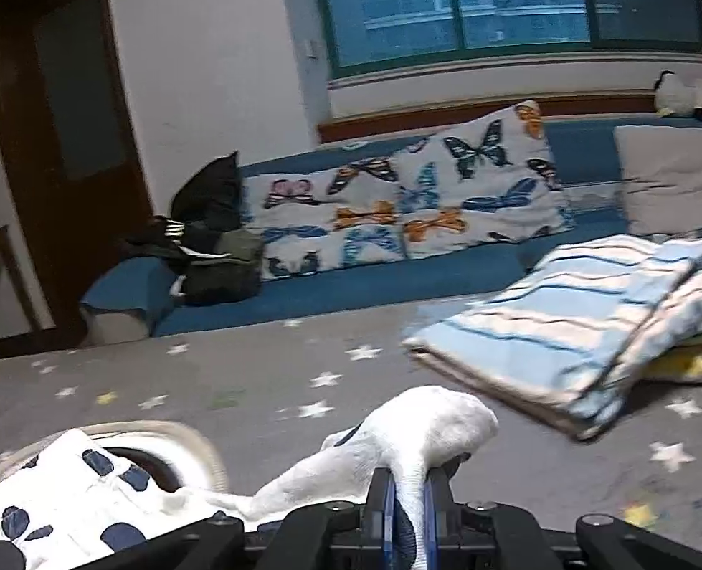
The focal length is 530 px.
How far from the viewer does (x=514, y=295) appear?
19.53 inches

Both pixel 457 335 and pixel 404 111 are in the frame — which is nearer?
pixel 457 335

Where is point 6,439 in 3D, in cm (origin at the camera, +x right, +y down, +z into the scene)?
(-39.1, 15.5, 48.8)

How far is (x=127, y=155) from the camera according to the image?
7.520 feet

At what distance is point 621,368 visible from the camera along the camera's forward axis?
1.051ft

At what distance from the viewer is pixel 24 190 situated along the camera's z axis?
247.1cm

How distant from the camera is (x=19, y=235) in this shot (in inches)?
99.48

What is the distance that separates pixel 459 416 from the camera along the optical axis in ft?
0.503

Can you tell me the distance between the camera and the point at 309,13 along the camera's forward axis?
7.747ft

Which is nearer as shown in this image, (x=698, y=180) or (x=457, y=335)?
(x=457, y=335)

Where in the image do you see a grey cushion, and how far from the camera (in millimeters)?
(690, 186), 1635 millimeters

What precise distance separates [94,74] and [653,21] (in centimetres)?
295.4

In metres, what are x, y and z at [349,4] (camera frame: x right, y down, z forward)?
(-0.041, -1.520, 2.608)

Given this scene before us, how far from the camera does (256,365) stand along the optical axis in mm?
526

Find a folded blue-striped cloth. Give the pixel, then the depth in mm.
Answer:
[579,330], 357 mm

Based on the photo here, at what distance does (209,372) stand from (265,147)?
72.36 inches

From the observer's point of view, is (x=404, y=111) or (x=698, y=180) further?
(x=404, y=111)

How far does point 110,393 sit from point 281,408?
0.759 ft

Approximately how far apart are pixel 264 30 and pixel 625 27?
1.863 m
